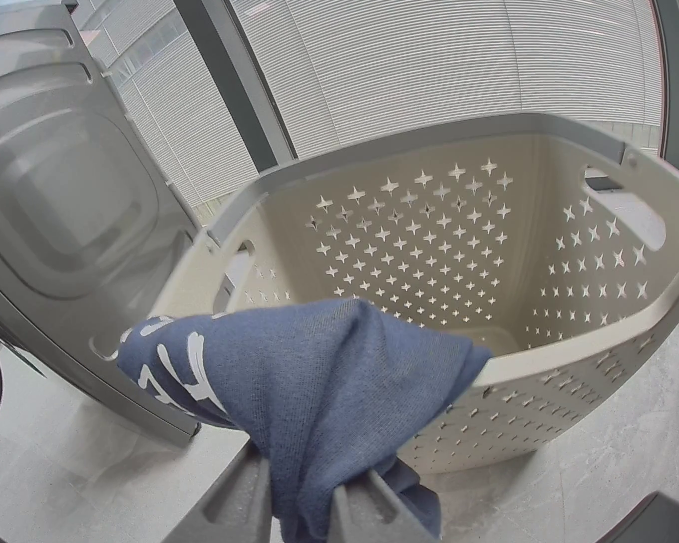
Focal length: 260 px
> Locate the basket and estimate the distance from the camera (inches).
(452, 236), 13.3 inches
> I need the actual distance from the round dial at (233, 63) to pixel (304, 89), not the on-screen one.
No round dial in this image.
